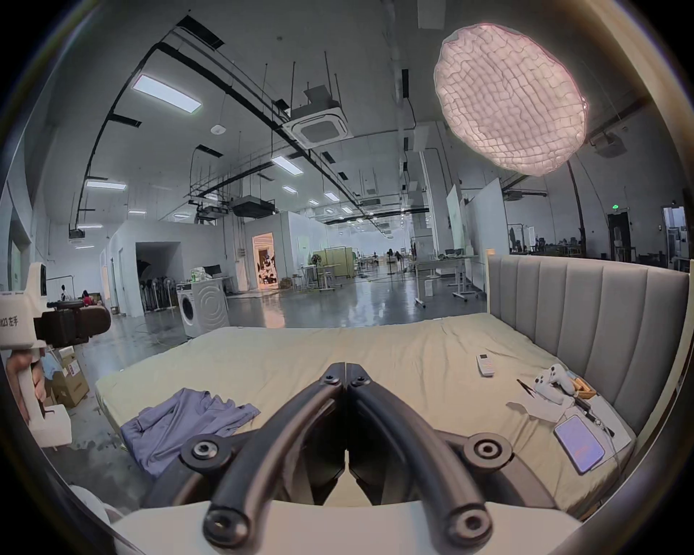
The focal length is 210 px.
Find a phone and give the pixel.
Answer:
[580, 446]

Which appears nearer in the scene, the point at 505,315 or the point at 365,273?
the point at 505,315

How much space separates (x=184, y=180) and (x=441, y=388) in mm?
10073

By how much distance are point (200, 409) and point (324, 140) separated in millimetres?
4300

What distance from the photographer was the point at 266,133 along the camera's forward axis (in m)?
5.09

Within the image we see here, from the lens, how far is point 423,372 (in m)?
0.64

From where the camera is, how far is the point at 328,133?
3.19 metres

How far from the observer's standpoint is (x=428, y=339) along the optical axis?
89.2cm

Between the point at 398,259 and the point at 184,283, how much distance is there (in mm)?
6489

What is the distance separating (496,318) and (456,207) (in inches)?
136.29

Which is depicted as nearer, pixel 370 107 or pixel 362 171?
pixel 370 107

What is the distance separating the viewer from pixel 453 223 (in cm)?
400.8

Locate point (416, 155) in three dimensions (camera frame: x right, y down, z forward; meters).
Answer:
(2.539, -4.474, 6.365)

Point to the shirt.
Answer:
(188, 421)

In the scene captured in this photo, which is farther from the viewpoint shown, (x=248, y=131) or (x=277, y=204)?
(x=277, y=204)

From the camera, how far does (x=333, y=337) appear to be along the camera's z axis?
1.10m

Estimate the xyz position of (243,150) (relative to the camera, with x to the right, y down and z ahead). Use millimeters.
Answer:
(-3664, -4455, 5710)

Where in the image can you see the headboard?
(586,323)

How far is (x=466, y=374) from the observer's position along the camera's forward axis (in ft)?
1.83

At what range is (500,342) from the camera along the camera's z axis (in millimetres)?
681

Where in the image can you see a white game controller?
[554, 381]
